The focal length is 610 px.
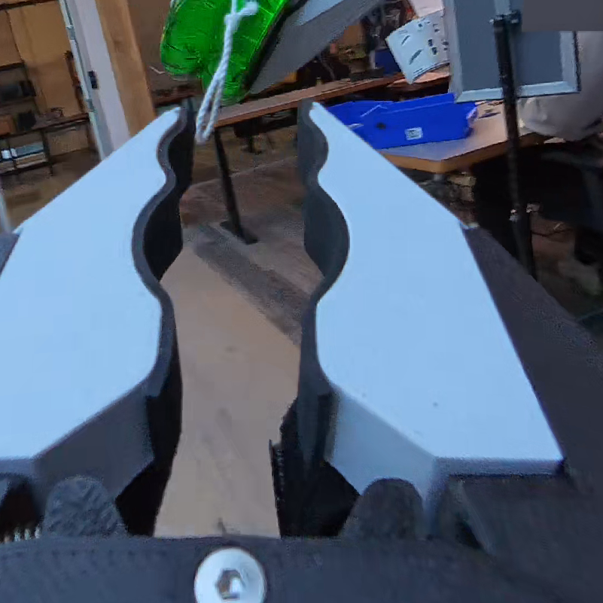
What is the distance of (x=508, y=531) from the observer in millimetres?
66

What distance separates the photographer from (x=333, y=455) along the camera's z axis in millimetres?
81

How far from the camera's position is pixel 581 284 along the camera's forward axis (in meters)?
2.204

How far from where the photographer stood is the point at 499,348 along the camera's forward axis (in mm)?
81

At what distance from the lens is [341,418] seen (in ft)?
0.248

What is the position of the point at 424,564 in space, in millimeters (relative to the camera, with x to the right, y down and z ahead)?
(10, 21, 59)

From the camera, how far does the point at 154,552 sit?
2.27 inches

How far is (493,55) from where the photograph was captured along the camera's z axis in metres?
1.173

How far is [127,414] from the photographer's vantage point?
0.073 m

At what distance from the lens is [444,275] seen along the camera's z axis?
0.293 ft
